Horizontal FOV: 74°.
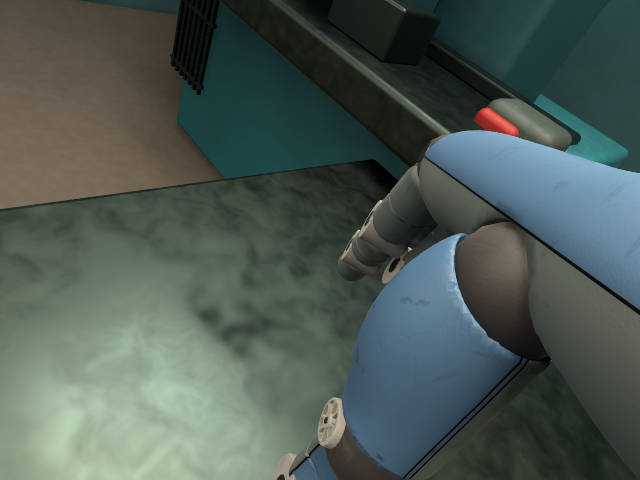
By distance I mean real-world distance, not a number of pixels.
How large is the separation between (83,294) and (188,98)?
6.700 feet

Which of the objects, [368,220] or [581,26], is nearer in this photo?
[368,220]

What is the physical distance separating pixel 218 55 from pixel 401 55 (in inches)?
49.08

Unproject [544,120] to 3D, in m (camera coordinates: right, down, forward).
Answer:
(0.554, -0.295, 1.049)

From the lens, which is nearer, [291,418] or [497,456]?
[291,418]

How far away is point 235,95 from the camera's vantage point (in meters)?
2.07

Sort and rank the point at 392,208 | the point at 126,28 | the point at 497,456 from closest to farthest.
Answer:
1. the point at 392,208
2. the point at 497,456
3. the point at 126,28

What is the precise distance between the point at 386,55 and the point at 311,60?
0.677ft

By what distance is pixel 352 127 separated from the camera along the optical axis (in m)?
1.59

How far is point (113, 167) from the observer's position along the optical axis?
2.08 m

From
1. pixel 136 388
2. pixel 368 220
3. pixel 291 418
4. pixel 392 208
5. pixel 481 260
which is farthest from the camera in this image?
pixel 291 418

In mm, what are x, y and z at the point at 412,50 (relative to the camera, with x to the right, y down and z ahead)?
(258, -528, 1183)

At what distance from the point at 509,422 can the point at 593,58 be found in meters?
3.12

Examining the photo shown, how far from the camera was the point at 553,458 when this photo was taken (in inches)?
27.04

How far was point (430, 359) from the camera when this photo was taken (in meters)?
0.12

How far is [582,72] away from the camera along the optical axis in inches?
117.43

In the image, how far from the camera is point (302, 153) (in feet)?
5.95

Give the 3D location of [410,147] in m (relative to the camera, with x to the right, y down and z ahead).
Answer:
(0.215, -0.220, 1.011)

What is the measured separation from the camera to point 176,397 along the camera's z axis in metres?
0.54

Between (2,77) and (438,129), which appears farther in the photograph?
(2,77)

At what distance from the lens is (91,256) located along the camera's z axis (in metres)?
0.64

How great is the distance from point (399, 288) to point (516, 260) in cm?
3.4

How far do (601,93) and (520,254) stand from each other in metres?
3.55
